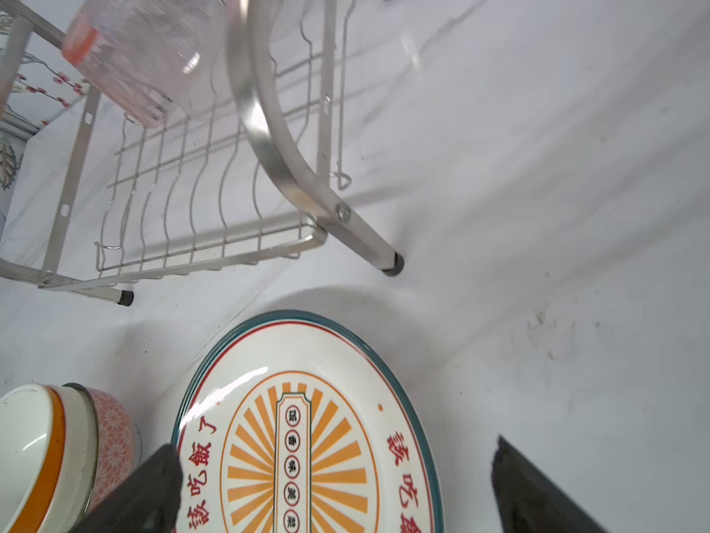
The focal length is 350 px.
(1) Depth estimate for pixel (527, 138), please. Use inches.
Solution: ~8.5 inches.
(2) How much greater is the camera distance to pixel (410, 140) than to pixel (692, 185)? Use inches.
Solution: ~3.0 inches.
(3) What is the true 3D distance from pixel (146, 45) to pixel (432, 479)? Use inches.
Solution: ~12.1 inches.
